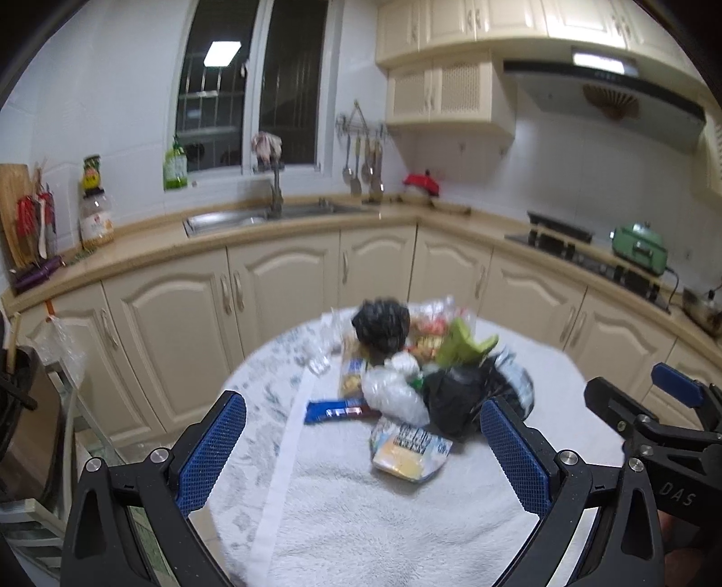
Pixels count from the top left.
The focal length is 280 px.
The black plastic bag near <456, 398> appears at a camera distance of 30 centimetres.
Along the camera's viewing axis, the surface at <576, 402> is 34 centimetres out.
The image puts the yellow-and-blue packet near <409, 454> at a depth of 27 centimetres.
In camera coordinates, the dark blue wrapper near <336, 412> has a depth of 33 centimetres.
Measured from the camera, the closer of the surface at <182, 295> and the white towel-like cover near <361, 510> is the white towel-like cover near <361, 510>.
The vector from the white towel-like cover near <361, 510> to the dark blue wrapper near <336, 412> has a length of 13 centimetres.
